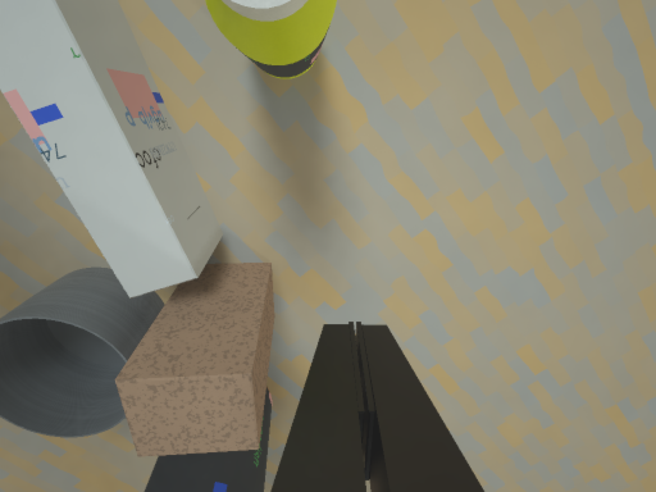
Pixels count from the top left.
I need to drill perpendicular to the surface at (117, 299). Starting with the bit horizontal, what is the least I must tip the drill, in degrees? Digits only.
2
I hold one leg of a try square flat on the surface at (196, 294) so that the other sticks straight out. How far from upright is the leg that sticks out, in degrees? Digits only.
90
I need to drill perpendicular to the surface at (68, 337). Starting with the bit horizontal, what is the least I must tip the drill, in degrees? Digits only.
90
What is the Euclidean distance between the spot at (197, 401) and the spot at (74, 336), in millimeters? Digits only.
172
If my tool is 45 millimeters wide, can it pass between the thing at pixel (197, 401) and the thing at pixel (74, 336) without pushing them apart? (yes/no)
No.
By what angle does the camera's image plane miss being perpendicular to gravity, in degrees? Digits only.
23
